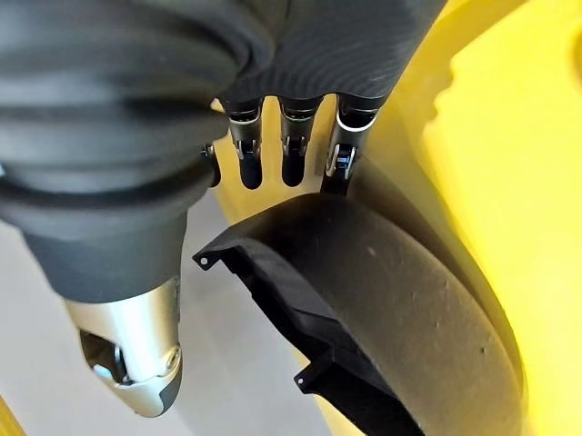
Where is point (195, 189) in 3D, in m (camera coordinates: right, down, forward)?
(-0.017, -0.009, 0.062)

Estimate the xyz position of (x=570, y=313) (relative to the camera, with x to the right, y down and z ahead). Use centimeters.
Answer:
(13.3, 3.7, 12.8)

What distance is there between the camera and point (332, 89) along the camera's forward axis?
90 mm

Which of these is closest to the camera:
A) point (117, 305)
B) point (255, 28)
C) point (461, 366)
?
point (255, 28)

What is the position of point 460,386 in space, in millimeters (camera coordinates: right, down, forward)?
(71, 60, 112)

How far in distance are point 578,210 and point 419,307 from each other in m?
0.074

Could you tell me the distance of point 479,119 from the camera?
128 millimetres

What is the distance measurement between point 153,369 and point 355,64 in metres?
0.112

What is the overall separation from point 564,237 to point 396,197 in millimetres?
75

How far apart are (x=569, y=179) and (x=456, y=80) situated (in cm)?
6.1

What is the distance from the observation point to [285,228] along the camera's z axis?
13.7 cm

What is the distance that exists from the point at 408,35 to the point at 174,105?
59mm

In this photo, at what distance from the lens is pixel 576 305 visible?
126mm

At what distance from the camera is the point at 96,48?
0.127 ft

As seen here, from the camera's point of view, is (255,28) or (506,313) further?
(506,313)

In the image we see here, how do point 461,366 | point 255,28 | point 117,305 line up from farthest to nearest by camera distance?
point 461,366 > point 117,305 > point 255,28

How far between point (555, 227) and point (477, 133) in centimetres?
5.1

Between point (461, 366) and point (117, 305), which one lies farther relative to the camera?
point (461, 366)

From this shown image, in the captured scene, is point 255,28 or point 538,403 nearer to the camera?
point 255,28

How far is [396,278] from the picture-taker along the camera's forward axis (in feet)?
0.405

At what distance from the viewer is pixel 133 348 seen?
0.086 meters

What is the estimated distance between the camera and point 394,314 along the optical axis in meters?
0.115

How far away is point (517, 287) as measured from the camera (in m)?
0.140
